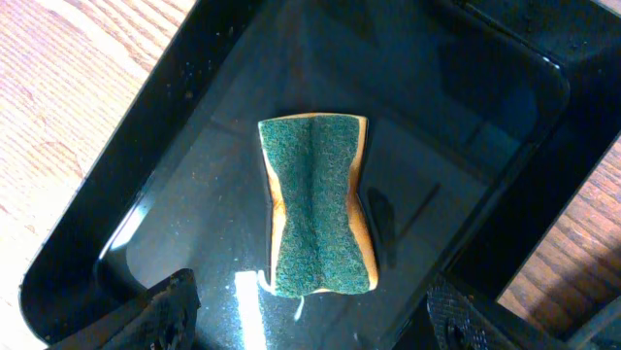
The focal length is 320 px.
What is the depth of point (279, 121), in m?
0.152
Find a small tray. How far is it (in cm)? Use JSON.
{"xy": [147, 146], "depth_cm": 17.4}
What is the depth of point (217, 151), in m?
0.187
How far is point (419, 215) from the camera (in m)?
0.178
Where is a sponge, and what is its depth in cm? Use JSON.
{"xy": [318, 204], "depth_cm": 15.3}
